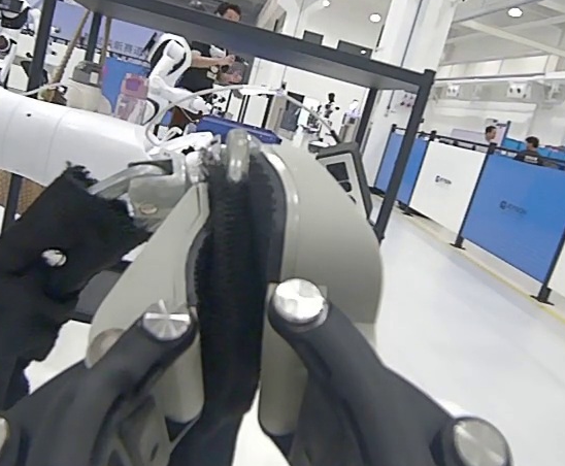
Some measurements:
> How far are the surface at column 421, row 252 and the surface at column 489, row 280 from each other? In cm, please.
61.3 cm
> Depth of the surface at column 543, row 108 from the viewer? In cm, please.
584.0 cm
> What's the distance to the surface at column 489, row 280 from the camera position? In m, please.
4.385 m
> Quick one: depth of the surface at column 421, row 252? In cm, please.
460.8 cm
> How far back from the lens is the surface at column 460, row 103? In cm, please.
618.2 cm
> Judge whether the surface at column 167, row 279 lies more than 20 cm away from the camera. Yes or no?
No
